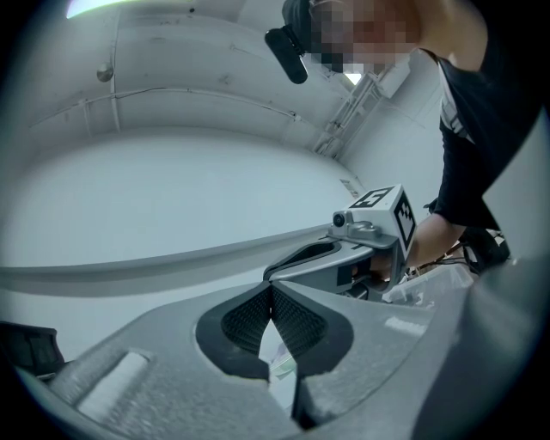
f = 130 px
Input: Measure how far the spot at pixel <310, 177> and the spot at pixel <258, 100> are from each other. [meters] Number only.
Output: 1.345
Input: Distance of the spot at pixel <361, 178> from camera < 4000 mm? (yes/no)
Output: yes
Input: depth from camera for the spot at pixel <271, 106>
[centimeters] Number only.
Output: 135.1
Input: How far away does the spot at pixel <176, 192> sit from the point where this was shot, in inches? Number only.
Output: 29.6
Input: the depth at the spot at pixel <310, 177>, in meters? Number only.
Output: 1.588
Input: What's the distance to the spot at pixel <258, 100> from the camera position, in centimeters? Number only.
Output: 146.8
